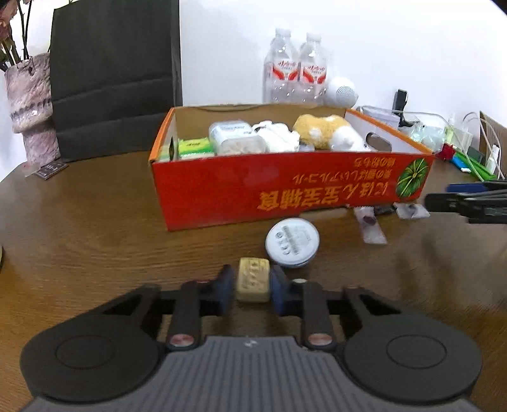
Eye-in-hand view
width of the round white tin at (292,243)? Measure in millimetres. That'd be about 41 millimetres.
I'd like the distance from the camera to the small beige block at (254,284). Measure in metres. Approximately 0.147 metres.
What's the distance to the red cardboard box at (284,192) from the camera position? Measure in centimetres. About 21.1 centimetres.
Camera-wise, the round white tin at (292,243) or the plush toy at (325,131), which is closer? Looks like the round white tin.
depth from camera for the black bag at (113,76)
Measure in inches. The depth is 11.6 inches.
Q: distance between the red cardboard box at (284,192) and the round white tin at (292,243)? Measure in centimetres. About 5.4 centimetres apart.
